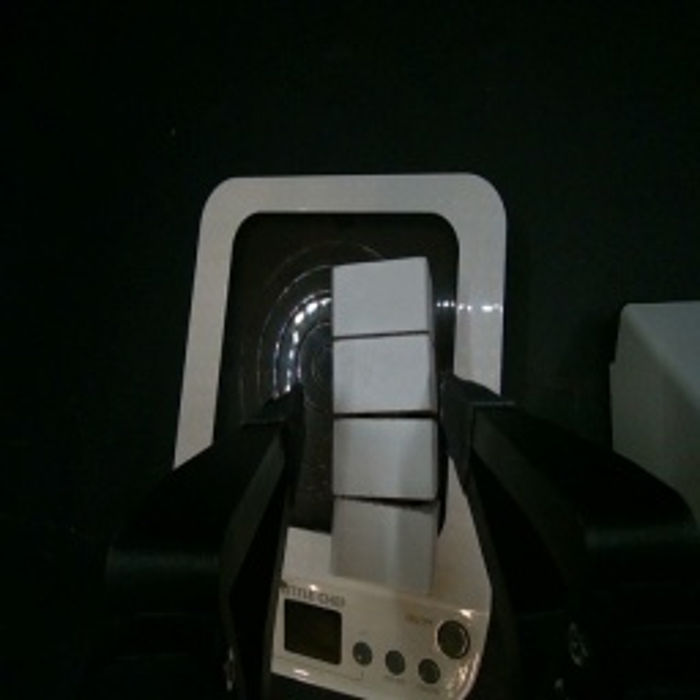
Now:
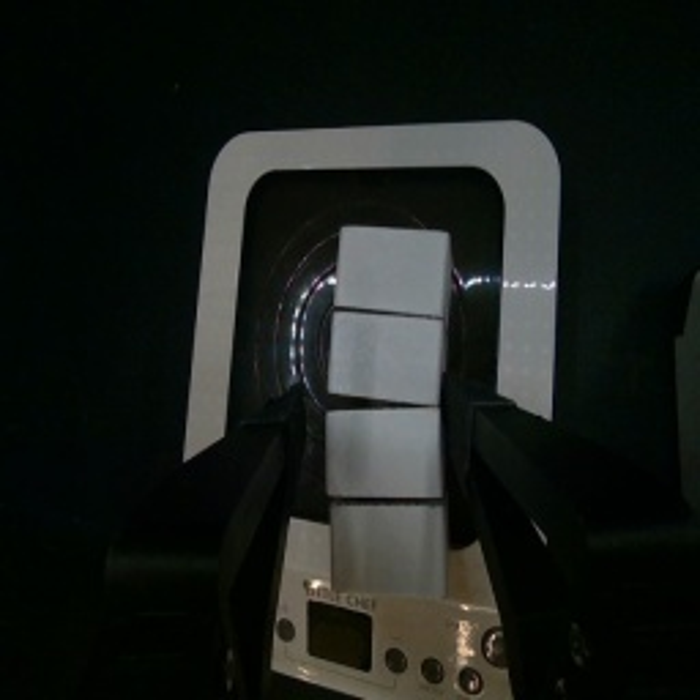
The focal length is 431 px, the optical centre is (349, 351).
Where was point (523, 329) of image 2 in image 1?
[474, 355]
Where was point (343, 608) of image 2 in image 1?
[315, 605]
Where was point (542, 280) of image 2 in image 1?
[491, 312]
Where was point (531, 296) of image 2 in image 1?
[481, 326]
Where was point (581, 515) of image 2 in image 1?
on the gripper
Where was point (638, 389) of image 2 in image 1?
[575, 408]
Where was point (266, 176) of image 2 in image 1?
[252, 217]
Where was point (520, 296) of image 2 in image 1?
[472, 326]
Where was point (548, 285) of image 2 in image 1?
[495, 317]
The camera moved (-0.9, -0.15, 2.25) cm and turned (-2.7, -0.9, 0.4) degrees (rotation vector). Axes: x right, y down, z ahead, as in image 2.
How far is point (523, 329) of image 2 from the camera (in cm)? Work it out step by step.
Same point in image 1: (474, 355)
Lens distortion: small
Corrected for the turn = (474, 355) rotated by (2.7, 0.9, -0.4) degrees = (481, 334)
Shift in x = 481 - 523 = -42 px
Pixels from centre = 481 - 349 = 132 px
Depth = (focal length * move right - pixels from centre * move ahead) / shift = (431 * (-0.9) - 132 * 2.25) / (-42) = (-387.9 - 297) / (-42) = -684.9 / (-42) = 16.3 cm
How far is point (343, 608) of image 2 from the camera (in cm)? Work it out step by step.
Same point in image 1: (315, 605)
Lens distortion: small, but non-square pixels can throw off triangulation
Depth by eye ≈ 17.0 cm
